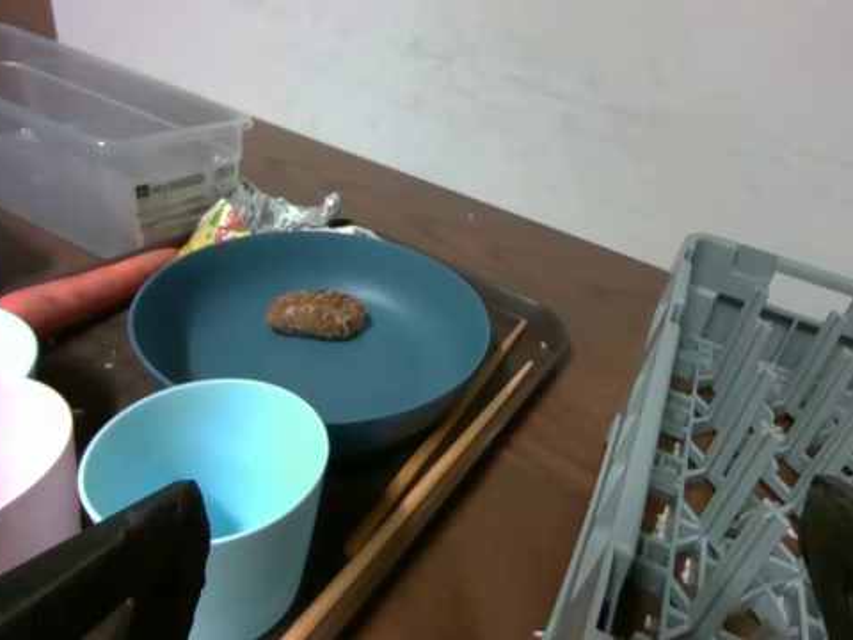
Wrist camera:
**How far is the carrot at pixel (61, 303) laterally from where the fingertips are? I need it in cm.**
26.5cm left

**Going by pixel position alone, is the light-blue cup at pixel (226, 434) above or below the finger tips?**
above

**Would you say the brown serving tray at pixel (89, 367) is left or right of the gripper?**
left

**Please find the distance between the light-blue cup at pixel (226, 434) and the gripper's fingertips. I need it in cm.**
around 17.6cm

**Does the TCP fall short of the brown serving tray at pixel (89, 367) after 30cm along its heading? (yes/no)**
no

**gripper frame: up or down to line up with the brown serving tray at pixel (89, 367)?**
down

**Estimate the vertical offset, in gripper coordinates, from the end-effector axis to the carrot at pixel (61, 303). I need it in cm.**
6.1cm down

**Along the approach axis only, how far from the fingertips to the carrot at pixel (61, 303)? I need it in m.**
around 0.237m

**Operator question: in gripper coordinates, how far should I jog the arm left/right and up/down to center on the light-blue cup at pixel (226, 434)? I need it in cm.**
11.3cm left; 6.7cm down

